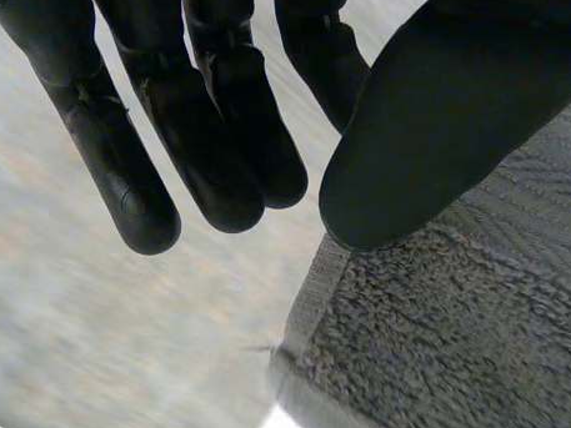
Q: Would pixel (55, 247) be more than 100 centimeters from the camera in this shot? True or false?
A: False.
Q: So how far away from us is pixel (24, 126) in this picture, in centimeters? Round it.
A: 59
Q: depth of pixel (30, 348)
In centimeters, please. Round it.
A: 59
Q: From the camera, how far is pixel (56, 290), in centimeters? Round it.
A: 59
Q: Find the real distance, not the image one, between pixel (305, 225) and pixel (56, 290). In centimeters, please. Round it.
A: 33
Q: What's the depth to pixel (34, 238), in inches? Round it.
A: 23
